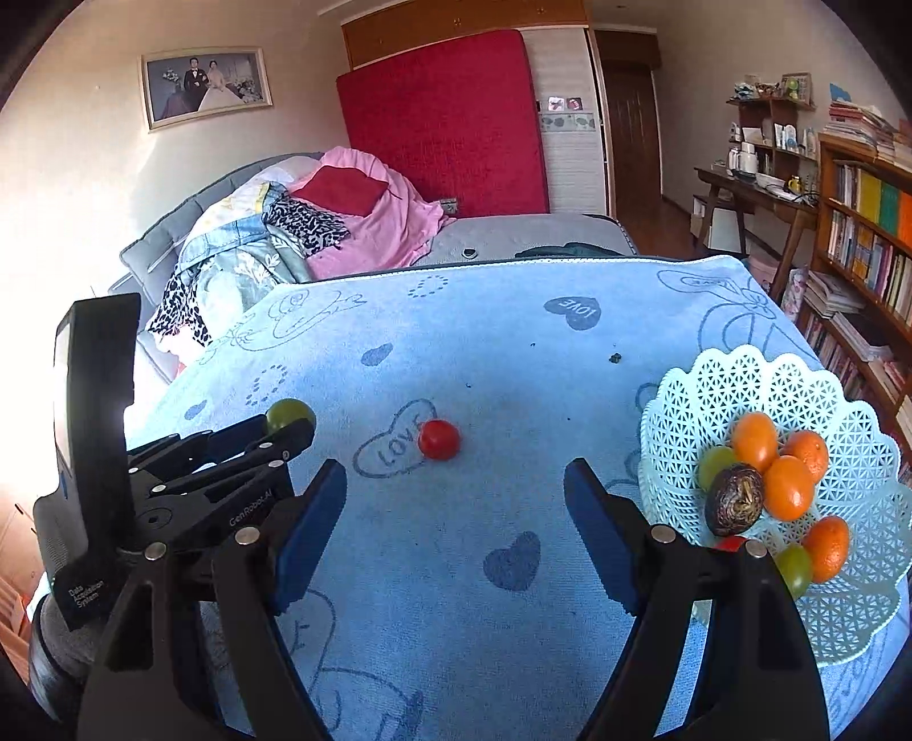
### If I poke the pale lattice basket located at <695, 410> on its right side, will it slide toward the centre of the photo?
Yes

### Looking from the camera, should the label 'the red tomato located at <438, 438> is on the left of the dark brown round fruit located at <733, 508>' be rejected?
No

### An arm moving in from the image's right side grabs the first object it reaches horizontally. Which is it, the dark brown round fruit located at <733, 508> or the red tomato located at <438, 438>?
The dark brown round fruit

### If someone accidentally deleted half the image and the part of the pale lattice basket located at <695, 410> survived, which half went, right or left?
Left

